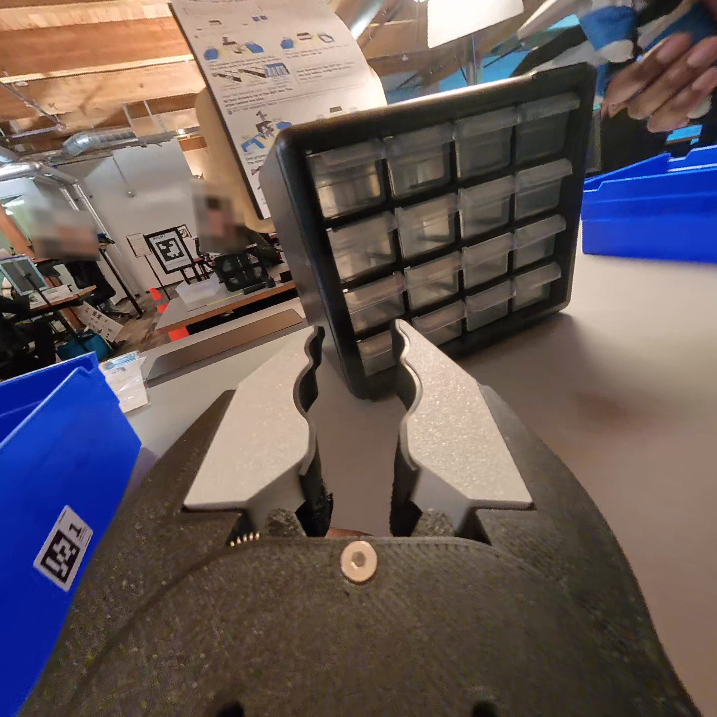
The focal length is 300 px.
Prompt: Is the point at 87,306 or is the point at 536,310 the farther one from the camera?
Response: The point at 87,306

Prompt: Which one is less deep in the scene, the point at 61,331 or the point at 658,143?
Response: The point at 658,143

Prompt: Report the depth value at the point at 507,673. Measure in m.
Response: 0.040 meters

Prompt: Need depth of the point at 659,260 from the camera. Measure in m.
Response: 0.399 meters

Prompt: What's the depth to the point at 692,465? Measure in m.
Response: 0.168 meters

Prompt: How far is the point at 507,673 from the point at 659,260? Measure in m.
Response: 0.549 meters

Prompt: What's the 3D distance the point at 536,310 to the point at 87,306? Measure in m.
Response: 4.379 meters

